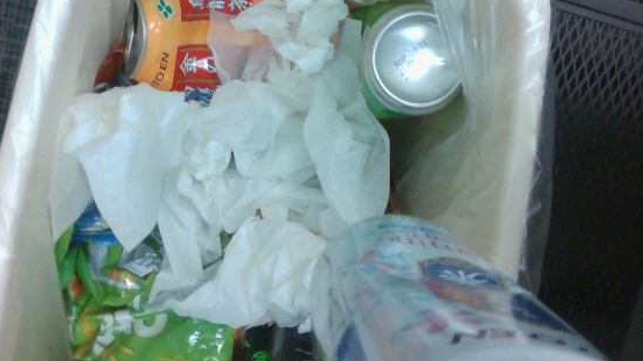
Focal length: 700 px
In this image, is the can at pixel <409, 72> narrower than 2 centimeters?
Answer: No
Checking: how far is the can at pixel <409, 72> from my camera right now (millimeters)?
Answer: 345 millimeters
